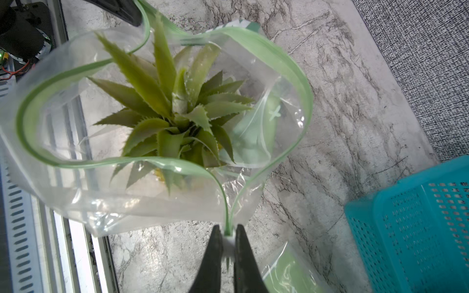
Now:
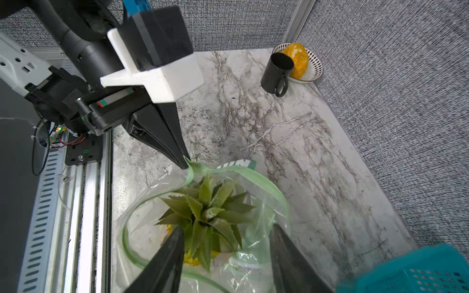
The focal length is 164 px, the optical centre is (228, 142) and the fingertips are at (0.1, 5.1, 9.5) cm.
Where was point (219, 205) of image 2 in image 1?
[194, 95]
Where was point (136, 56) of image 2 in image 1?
out of view
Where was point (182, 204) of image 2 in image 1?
[133, 96]
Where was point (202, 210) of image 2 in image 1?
[168, 105]
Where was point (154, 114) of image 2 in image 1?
out of view
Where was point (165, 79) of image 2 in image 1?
out of view
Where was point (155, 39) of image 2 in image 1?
out of view
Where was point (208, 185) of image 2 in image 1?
[167, 49]
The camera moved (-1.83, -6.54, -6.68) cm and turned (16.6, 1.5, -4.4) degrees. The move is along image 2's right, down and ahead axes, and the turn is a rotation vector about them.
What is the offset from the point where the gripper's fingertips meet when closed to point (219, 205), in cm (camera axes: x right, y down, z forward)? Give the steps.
Same point in image 1: (194, 95)
Lens distortion: small, but non-square pixels can throw off triangulation
Estimated depth ~ 17.6 cm
Right of the camera ~ -1.0 cm
Down from the camera ~ 6.3 cm
From the fingertips = (right, down, depth) - fingertips = (-1.0, 6.3, 17.6) - (0.1, 5.1, 9.5) = (-1.1, 1.2, 8.1) cm
Is that point where the fingertips would close? no
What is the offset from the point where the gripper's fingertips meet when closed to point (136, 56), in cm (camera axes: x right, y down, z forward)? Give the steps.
Same point in image 1: out of view, so can't triangulate
Estimated depth ~ 10.3 cm
Right of the camera ~ -5.8 cm
Down from the camera ~ -5.0 cm
From the fingertips = (right, down, depth) - fingertips = (-5.8, -5.0, 10.3) - (0.1, 5.1, 9.5) = (-5.9, -10.1, 0.8) cm
Is that point where the fingertips would close? no
